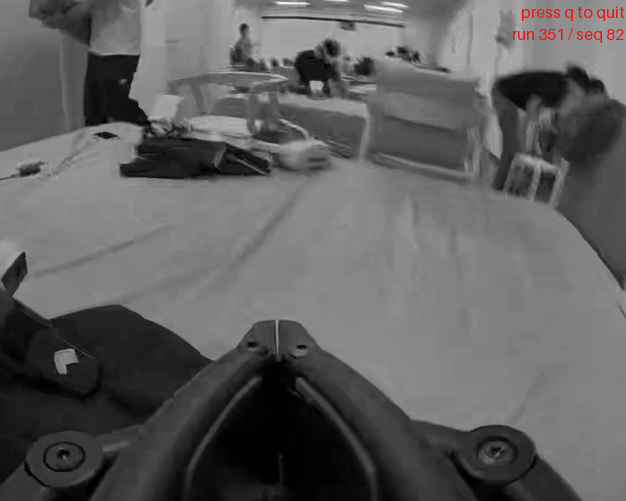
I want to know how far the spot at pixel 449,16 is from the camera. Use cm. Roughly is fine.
Roughly 557 cm.
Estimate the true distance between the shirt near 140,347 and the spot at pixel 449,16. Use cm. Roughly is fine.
I get 840 cm.
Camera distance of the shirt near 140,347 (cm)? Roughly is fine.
Its depth is about 29 cm.
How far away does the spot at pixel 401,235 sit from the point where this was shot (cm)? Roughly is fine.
About 61 cm.
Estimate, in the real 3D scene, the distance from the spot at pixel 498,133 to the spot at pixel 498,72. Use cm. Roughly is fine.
They're about 92 cm apart.
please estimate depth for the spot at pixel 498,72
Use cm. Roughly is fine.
Roughly 327 cm from the viewpoint.
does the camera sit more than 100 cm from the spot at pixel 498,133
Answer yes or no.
Yes.
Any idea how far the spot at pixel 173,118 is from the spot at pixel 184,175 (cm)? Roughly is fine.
Looks like 35 cm.
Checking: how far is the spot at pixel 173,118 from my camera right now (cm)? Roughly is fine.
91 cm or so.
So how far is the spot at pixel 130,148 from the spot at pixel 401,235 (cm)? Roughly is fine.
approx 89 cm
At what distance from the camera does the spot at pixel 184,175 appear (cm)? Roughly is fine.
Looks like 71 cm.
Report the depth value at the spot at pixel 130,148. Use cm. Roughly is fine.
The spot at pixel 130,148 sits about 89 cm away.
